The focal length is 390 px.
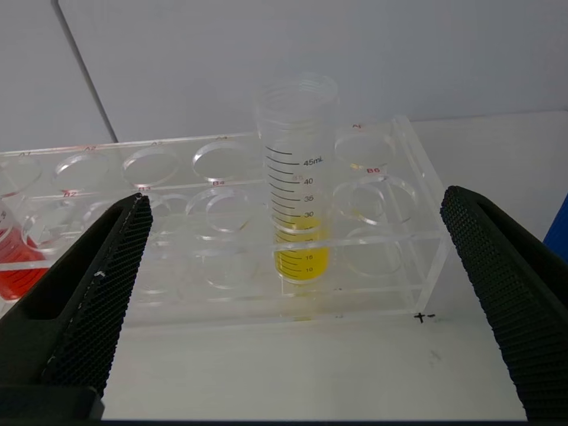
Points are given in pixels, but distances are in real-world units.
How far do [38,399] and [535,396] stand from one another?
0.312ft

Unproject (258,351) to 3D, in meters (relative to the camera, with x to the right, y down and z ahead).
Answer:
(-0.013, 0.072, 0.198)

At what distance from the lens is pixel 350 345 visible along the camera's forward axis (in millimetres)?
200

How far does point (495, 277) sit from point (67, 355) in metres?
0.10

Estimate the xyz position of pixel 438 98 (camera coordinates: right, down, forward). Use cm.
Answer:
(12.5, -9.3, 32.1)

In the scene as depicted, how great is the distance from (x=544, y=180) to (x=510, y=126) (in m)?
0.07

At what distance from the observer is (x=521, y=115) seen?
335 millimetres

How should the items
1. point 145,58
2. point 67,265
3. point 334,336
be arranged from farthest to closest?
1. point 145,58
2. point 334,336
3. point 67,265

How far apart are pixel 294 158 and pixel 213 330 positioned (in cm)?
11.6

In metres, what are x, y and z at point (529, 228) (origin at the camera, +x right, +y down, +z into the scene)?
(0.155, 0.010, 0.249)

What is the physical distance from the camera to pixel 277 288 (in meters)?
0.22

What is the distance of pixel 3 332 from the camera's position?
0.231 feet

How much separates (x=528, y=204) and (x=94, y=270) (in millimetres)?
273

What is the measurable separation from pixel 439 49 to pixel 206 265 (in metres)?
0.23

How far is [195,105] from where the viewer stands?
0.31 m

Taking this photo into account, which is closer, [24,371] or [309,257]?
[24,371]

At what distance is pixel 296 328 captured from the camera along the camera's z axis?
0.21 meters

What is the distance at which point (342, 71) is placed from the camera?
29.7 centimetres

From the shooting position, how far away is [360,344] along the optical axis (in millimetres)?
200

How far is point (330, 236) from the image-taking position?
0.17 metres

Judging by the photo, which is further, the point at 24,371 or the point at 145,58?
the point at 145,58

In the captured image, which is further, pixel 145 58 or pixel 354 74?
pixel 354 74

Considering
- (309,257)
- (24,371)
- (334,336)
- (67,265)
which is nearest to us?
(24,371)
